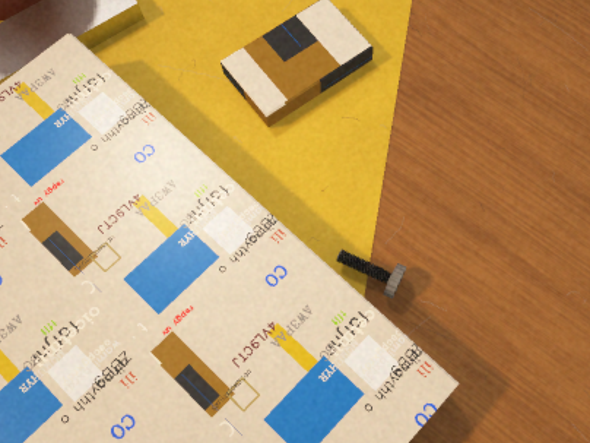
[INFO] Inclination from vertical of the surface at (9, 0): 0 degrees
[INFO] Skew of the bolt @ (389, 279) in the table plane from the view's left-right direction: 27 degrees
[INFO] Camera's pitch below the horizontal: 68 degrees
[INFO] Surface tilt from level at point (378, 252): 2 degrees
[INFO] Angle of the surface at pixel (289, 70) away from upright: 90 degrees
